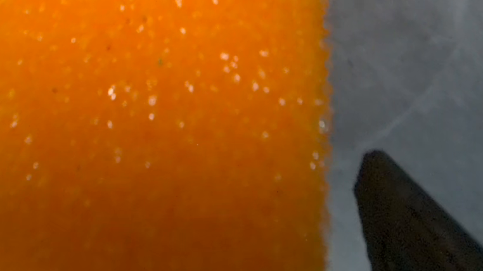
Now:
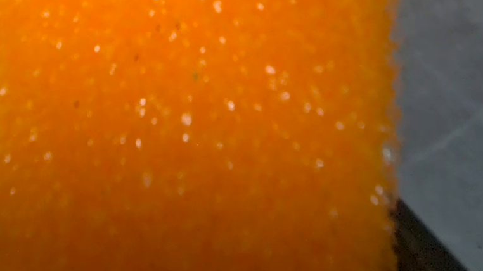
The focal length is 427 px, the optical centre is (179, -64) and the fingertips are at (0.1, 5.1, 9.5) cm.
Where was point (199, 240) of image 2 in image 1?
[163, 208]
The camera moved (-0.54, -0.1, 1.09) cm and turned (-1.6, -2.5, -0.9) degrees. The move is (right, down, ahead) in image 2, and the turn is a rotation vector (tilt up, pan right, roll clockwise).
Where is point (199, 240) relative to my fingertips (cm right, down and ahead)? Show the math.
In image 1: (163, 208)
Lens distortion: small
With the camera's turn undone = (163, 208) rotated by (1.6, 2.5, 0.9) degrees = (178, 191)
Shift in y = 191 - 240 = -49 px
Pixels from centre = 191 - (-64) = 255 px
Depth = (focal length · move down - pixels from centre · move ahead) / shift = (427 · (-0.1) - 255 · 1.09) / (-49) = (-42.7 - 277.95) / (-49) = -320.65 / (-49) = 6.5 cm
Right of the camera ≈ 0.3 cm
Down from the camera ≈ 4.4 cm
From the fingertips = (right, down, depth) - fingertips = (0.3, 4.4, 6.5) - (0.1, 5.1, 9.5) = (0.2, -0.7, -3.0) cm
Is that point where the fingertips would close? no
